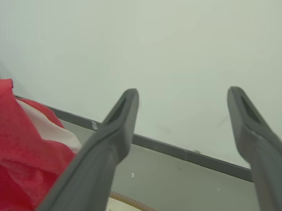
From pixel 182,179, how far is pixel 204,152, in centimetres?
9.8 cm
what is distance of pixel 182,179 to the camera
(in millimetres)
655 mm
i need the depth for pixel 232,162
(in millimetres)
608 mm
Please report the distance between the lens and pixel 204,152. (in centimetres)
64.1 cm
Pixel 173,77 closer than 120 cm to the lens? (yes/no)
Yes
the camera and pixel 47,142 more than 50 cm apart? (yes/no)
No
